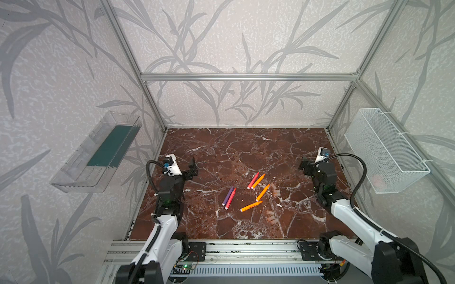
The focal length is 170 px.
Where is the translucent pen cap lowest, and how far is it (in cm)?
(271, 218), 84.1 cm
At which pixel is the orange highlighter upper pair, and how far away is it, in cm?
(253, 186), 94.4 cm
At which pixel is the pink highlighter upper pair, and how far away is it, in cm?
(257, 173), 99.9 cm
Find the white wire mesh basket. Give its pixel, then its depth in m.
(386, 166), 0.785 m
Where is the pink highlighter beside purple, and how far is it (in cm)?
(233, 193), 91.5 cm
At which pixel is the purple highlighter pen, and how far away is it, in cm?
(230, 190), 92.9 cm
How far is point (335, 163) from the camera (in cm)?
105.5
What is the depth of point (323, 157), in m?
0.718
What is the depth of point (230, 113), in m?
1.198
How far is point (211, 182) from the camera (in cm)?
97.2
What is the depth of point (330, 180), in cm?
63.0
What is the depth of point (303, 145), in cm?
114.1
